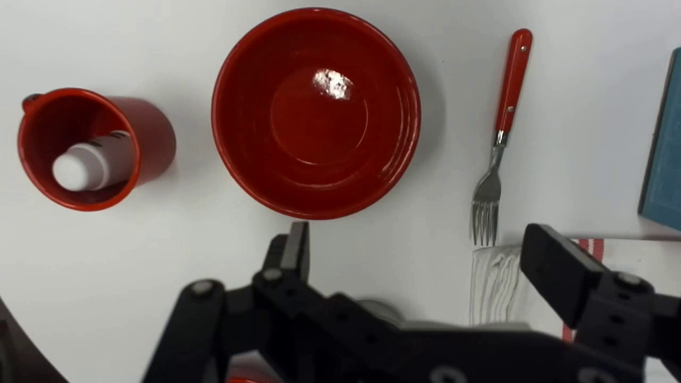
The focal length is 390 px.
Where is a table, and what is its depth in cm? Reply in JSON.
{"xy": [372, 255], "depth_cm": 39.0}
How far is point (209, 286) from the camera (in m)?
0.107
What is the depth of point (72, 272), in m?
0.401
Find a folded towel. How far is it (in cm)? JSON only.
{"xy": [497, 277], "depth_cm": 38.3}
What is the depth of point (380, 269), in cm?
39.3
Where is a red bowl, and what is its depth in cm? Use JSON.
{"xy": [318, 127], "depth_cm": 35.3}
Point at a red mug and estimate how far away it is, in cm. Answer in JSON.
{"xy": [151, 135], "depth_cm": 31.8}
